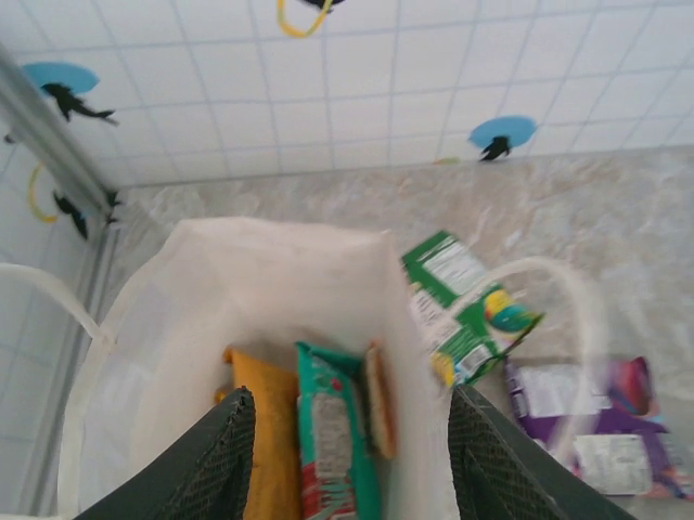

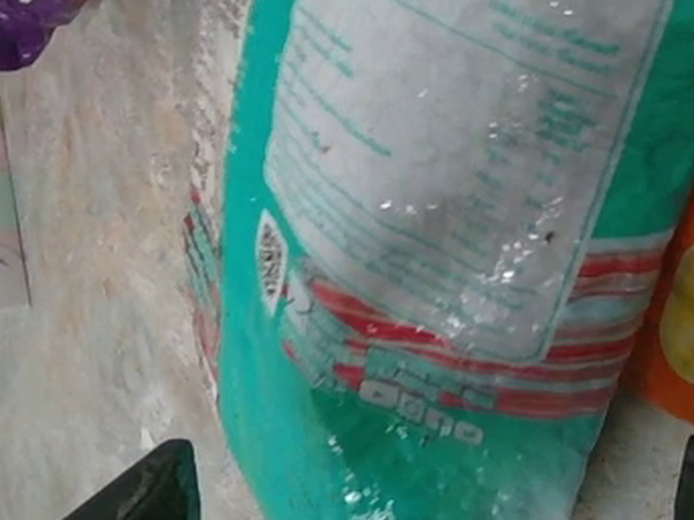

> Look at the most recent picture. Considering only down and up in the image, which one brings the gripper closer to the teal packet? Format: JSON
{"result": "up"}
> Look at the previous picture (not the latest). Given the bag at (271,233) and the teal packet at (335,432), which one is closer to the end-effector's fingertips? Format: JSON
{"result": "bag"}
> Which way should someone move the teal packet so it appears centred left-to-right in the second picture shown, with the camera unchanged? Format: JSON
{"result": "left"}
